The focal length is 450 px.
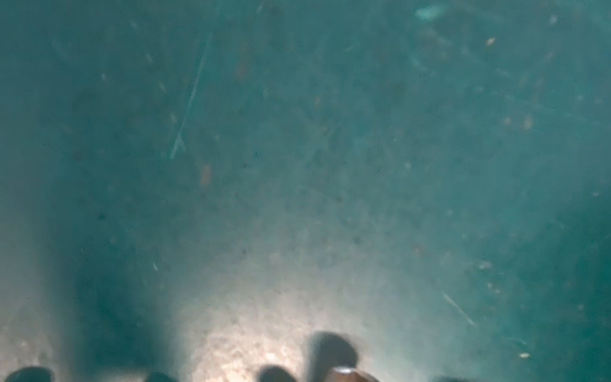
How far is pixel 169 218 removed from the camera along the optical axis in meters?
0.09

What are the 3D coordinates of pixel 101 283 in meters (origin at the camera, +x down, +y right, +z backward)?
(0.019, -0.045, -0.091)

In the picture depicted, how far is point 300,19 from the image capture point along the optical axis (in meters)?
0.10

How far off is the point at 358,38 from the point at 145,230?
57 mm

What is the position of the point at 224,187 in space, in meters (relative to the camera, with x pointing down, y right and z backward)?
(-0.001, -0.018, -0.097)

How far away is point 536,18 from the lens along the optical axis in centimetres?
11.5

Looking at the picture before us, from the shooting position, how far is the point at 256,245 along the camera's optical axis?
0.337 ft

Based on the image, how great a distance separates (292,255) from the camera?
106 mm

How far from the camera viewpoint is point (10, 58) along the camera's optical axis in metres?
0.08

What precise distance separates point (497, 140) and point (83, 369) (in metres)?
0.11

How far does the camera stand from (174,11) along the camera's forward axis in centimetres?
8.7

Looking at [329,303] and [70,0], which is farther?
[329,303]

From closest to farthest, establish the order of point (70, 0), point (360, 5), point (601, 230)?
point (70, 0)
point (360, 5)
point (601, 230)

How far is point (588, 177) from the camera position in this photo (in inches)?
5.07

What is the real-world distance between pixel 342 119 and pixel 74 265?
0.215ft

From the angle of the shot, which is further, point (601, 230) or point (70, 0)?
point (601, 230)

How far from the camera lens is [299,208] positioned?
0.344 ft

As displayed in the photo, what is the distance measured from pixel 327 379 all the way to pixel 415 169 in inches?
1.99

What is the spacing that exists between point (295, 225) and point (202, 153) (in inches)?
1.05

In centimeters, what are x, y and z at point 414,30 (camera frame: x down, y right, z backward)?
(-3.0, 2.0, -10.6)

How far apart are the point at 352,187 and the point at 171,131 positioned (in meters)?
0.04

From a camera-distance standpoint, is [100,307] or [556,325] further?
[556,325]

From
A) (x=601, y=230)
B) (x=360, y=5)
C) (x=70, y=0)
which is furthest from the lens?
(x=601, y=230)
